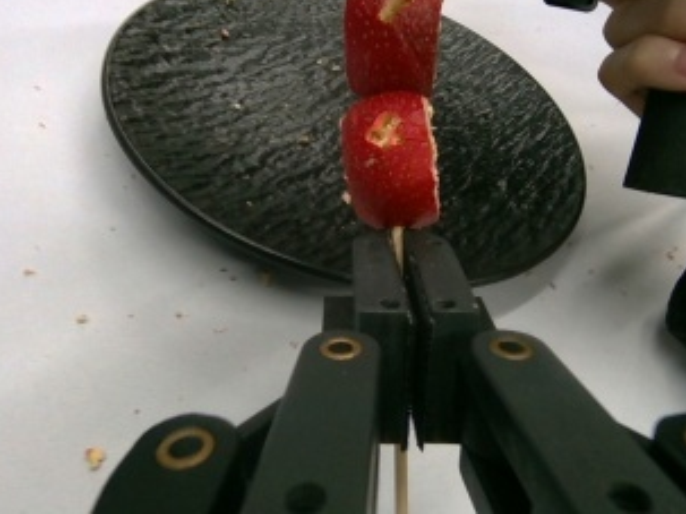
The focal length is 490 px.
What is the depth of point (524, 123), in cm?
24.1
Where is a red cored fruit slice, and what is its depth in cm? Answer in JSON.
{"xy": [383, 125], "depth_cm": 9.7}
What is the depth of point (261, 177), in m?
0.180
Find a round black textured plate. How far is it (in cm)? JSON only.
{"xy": [227, 96], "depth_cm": 20.8}
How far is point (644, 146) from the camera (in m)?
0.155
